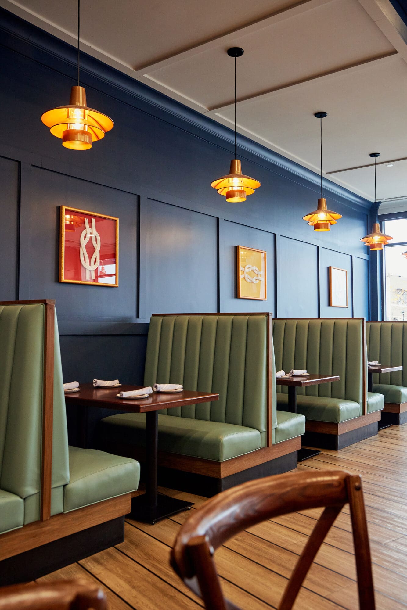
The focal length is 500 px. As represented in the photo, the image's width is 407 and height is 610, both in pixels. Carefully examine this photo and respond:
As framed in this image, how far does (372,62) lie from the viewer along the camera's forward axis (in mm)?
4137

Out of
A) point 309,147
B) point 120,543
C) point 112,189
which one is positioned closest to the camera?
point 120,543

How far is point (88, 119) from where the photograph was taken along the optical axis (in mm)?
2734

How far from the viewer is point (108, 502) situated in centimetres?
240

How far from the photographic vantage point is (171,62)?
4.09 m

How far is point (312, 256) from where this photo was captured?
714cm

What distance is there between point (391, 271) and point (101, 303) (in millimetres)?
6540

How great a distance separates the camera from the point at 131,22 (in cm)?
362

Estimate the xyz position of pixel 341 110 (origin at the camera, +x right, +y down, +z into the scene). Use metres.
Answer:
(1.44, -2.02, 5.18)

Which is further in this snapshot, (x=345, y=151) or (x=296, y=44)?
(x=345, y=151)

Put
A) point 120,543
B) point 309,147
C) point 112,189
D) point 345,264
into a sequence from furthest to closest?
point 345,264, point 309,147, point 112,189, point 120,543

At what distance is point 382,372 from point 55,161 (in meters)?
3.56

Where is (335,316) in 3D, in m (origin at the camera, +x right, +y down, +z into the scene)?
(2.03, 0.17, 7.62)

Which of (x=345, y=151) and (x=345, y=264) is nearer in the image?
(x=345, y=151)

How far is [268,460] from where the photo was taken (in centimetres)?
345

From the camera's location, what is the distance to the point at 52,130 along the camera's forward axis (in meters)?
2.83

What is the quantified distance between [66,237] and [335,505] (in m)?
3.31

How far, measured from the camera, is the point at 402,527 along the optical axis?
2.69 meters

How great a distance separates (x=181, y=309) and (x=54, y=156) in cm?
182

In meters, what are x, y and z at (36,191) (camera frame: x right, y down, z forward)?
(-1.21, -0.82, 3.58)

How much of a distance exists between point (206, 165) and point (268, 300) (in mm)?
1841

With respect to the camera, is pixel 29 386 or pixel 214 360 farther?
pixel 214 360

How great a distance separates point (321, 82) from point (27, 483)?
13.5ft
